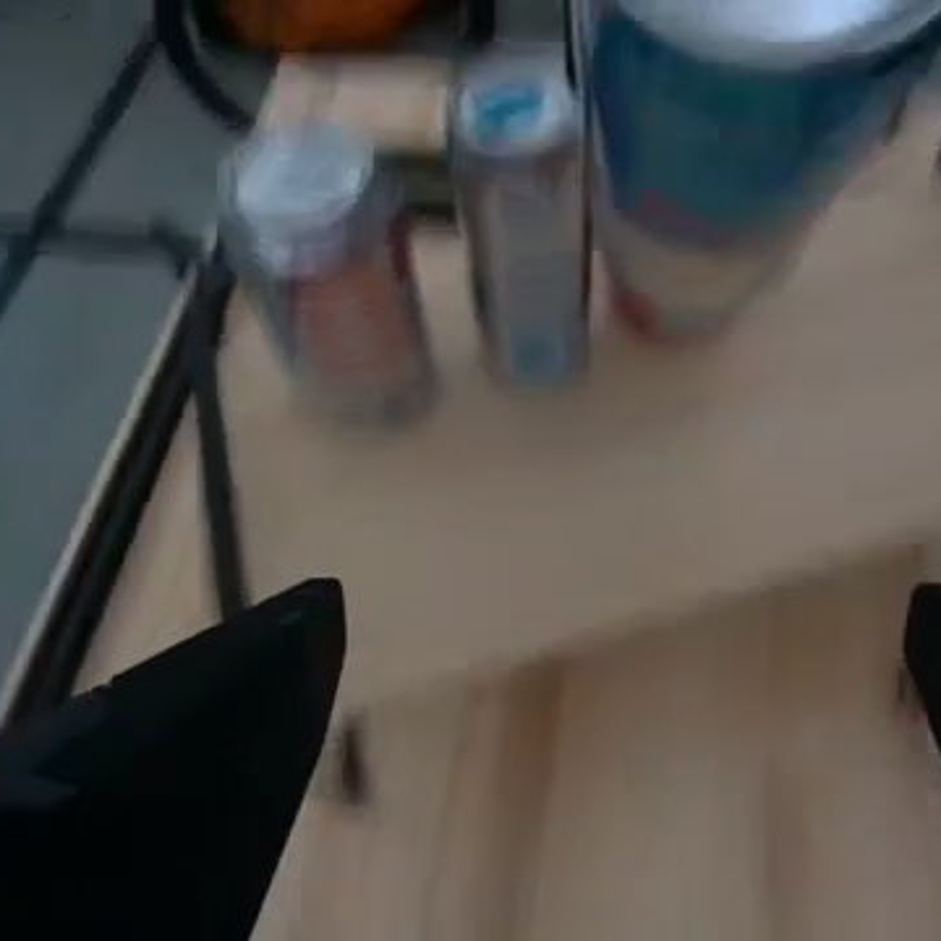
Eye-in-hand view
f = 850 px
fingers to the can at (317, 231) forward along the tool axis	0.191 metres
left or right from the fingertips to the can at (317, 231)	left
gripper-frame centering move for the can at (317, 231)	0.089 metres left, then 0.037 metres up
